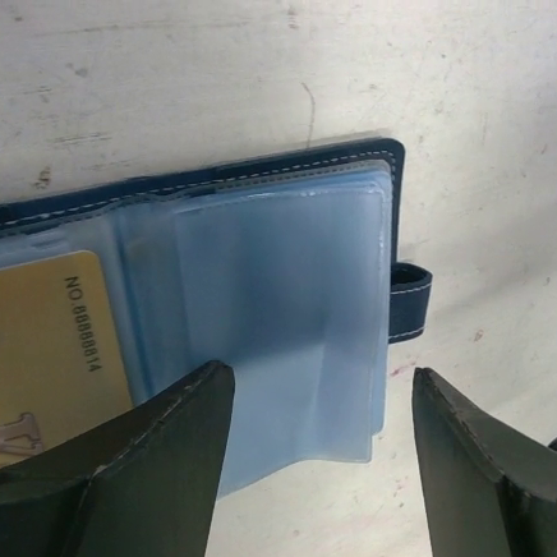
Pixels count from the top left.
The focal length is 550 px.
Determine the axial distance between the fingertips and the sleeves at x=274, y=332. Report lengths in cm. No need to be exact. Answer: ~1 centimetre
